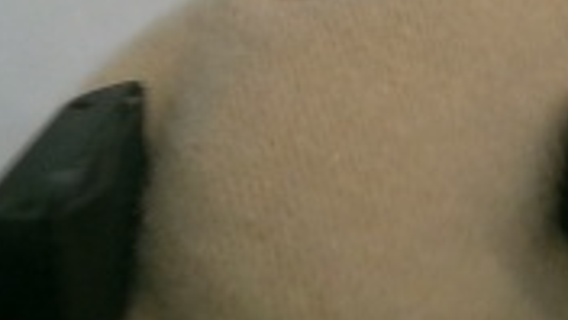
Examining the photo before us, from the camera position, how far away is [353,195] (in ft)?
0.292

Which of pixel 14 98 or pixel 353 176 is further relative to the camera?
pixel 14 98

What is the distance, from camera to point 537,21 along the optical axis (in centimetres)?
10.5

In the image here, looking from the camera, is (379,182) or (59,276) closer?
(59,276)

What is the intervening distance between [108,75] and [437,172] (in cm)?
4.9

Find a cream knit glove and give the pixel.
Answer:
(375, 176)

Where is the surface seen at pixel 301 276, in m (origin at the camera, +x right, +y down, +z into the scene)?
(0.002, 0.014, 0.085)

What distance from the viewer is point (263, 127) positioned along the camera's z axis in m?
0.091

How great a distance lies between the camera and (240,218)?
8.7 centimetres

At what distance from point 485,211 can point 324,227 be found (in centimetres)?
2.2

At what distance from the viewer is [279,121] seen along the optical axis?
0.299 ft

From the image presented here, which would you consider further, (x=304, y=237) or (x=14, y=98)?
(x=14, y=98)

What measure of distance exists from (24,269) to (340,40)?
0.050 m

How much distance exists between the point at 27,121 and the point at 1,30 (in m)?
0.018

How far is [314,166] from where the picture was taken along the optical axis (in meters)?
0.089

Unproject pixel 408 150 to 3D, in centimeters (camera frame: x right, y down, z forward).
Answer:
(1.6, -0.1, 9.2)

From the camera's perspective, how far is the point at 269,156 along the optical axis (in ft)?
0.294

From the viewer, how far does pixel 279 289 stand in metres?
0.085
